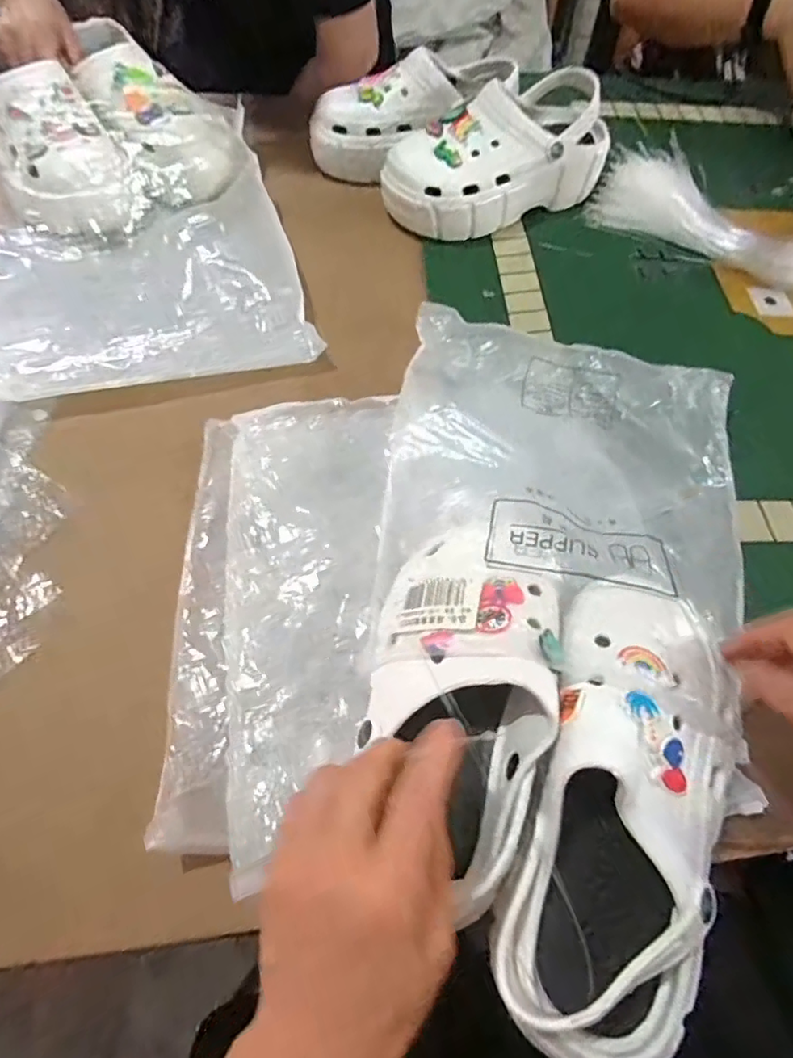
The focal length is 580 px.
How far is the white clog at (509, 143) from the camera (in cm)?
63.3
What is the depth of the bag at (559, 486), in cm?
41.6
